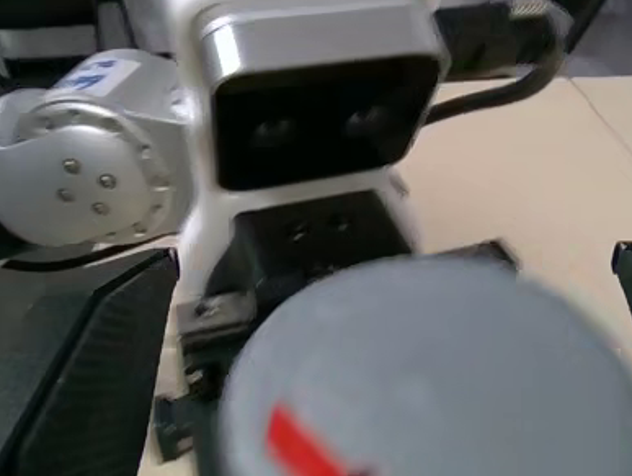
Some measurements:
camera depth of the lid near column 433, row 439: 68 mm
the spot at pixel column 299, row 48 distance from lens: 106 mm
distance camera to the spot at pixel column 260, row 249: 140 mm
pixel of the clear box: can't see any clear box
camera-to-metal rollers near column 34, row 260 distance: metal rollers not visible
